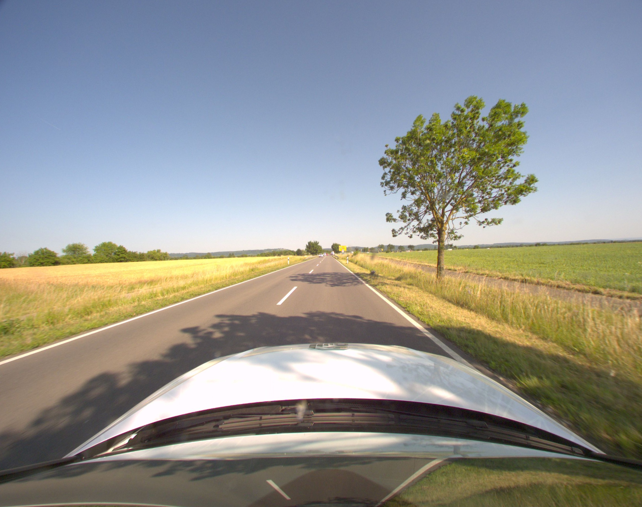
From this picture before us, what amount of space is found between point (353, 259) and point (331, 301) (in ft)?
120

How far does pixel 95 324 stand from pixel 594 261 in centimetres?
2987

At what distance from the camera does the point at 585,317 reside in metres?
4.77

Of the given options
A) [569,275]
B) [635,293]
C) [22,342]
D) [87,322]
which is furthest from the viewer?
[569,275]

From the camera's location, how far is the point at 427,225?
13.3 metres

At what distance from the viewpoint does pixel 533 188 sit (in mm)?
10055

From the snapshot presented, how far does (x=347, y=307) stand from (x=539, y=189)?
967cm

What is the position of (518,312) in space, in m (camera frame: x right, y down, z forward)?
(4.83, 1.48, 6.03)

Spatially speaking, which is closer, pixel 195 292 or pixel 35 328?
pixel 35 328

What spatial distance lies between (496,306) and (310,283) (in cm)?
796

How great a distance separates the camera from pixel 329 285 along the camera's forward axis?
11582mm

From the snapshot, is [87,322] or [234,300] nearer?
[87,322]

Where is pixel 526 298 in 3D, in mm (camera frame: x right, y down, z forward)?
(5342, 1209, 6372)

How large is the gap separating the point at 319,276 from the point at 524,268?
14397 millimetres

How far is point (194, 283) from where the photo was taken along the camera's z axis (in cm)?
1312

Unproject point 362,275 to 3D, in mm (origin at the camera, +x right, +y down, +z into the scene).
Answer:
(2426, 1531, 15766)

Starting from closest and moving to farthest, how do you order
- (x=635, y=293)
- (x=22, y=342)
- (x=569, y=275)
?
1. (x=22, y=342)
2. (x=635, y=293)
3. (x=569, y=275)

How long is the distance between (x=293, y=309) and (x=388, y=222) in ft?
20.7

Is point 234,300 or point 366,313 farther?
point 234,300

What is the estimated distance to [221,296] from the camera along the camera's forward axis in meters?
9.03

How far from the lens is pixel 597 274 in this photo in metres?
11.9

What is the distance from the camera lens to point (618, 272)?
12.7 metres

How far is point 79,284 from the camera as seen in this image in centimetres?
1521
